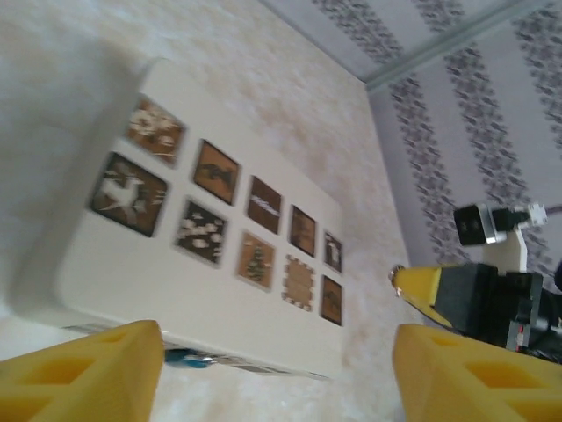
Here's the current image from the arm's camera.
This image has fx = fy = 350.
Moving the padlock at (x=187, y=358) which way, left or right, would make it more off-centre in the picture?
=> Left
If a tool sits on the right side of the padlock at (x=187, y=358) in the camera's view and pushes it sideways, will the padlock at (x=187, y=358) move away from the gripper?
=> Yes
